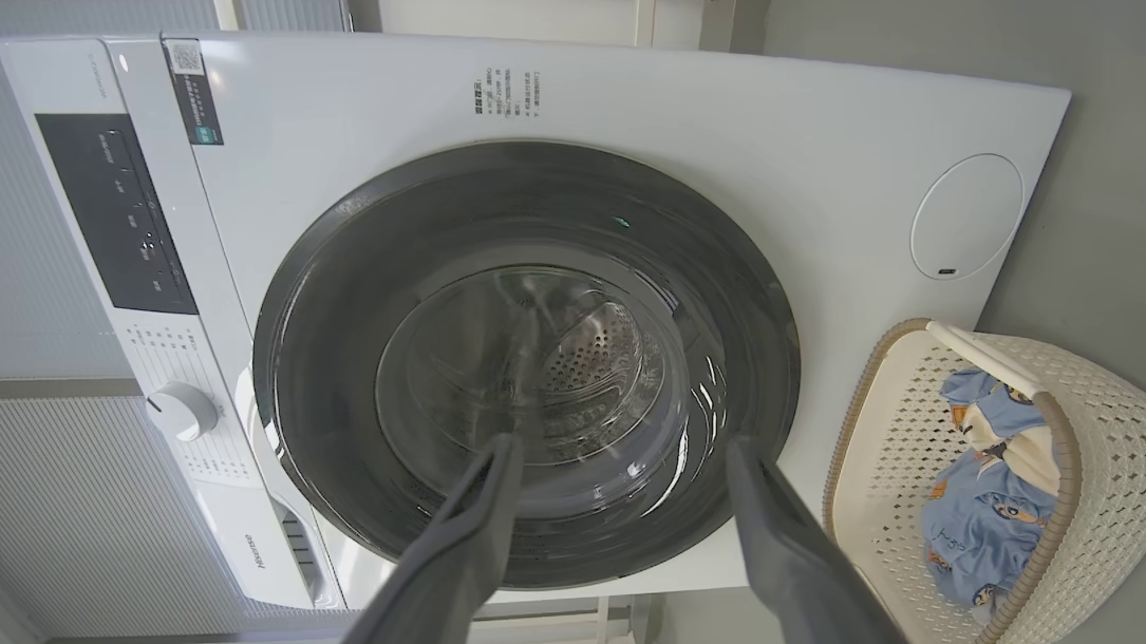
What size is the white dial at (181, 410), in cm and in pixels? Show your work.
Physical span ≈ 5.3 cm
Edges: (165, 385), (199, 436)
Span in pixels = √((199 - 165)² + (436 - 385)²) = 61 px
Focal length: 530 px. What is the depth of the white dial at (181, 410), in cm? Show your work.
Distance = focal length · physical span / span in pixels = 530 · 5.3 / 61 = 46.0 cm
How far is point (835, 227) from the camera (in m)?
0.441
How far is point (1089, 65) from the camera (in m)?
0.421
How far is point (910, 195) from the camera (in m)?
0.435
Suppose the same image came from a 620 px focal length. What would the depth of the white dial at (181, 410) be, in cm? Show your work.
Distance = focal length · physical span / span in pixels = 620 · 5.3 / 61 = 53.9 cm
